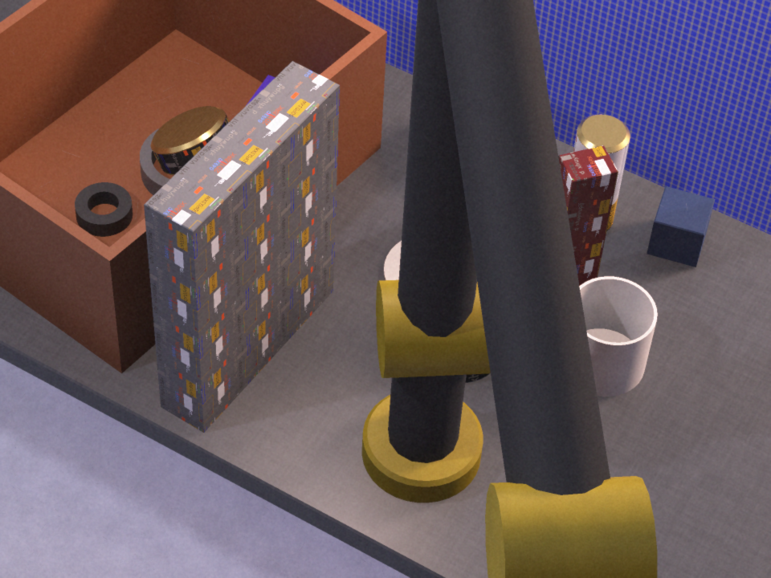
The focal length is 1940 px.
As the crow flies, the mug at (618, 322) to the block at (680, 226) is 0.12 meters.
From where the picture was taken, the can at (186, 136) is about 1.98 meters away.
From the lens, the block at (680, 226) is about 1.96 meters away.
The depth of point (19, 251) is 1.87 meters.
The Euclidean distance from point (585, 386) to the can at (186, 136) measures 0.86 meters.
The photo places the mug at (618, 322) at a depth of 1.92 meters.
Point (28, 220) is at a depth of 1.81 meters.
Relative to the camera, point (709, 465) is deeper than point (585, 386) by 0.63 meters.
